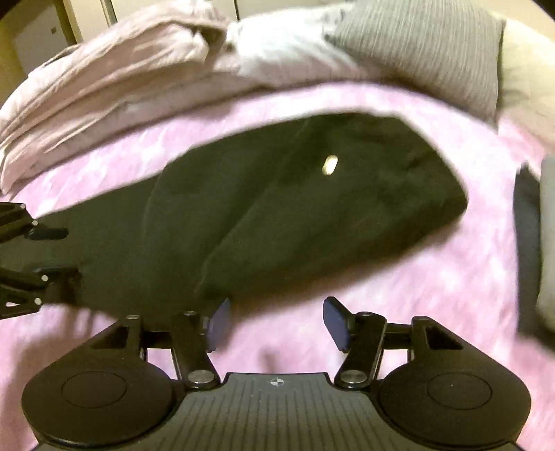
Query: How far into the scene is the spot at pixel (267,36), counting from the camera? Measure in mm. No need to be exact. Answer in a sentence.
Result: Judging by eye, the spot at pixel (267,36) is 438mm from the camera.
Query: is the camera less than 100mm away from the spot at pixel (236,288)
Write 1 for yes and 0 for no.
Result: 0
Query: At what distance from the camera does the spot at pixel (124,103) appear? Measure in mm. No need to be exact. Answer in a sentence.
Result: The distance from the camera to the spot at pixel (124,103) is 423mm.
